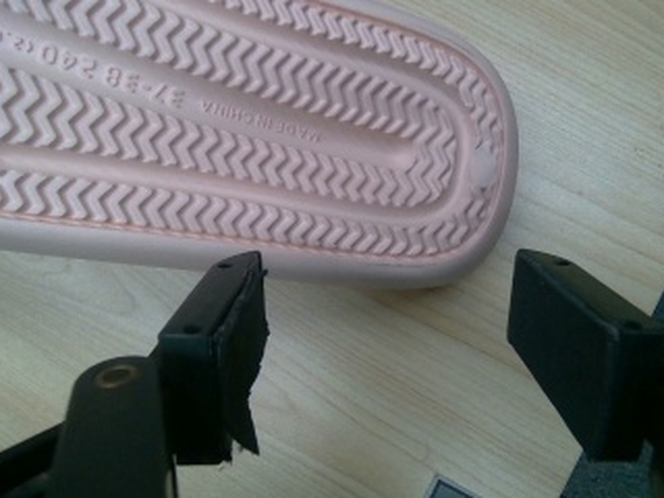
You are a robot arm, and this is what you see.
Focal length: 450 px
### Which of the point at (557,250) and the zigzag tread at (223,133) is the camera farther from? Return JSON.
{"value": "point at (557,250)"}

